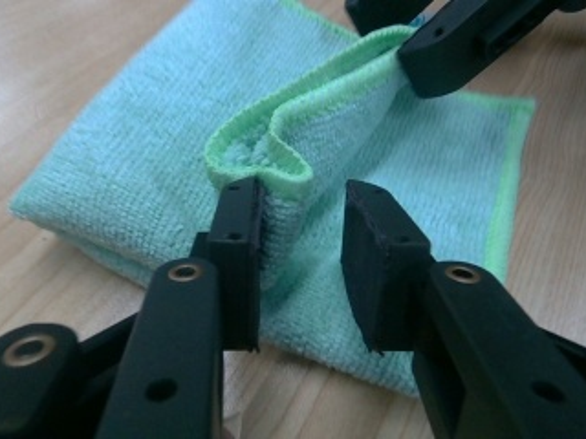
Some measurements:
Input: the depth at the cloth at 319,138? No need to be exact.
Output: 11 centimeters.
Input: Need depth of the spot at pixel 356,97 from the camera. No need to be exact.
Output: 11 centimeters.
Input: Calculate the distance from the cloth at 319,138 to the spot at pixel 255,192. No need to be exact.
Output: 3 centimeters.
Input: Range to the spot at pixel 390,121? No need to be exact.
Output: 15 centimeters.
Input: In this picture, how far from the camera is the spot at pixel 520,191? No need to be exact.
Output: 15 centimeters.
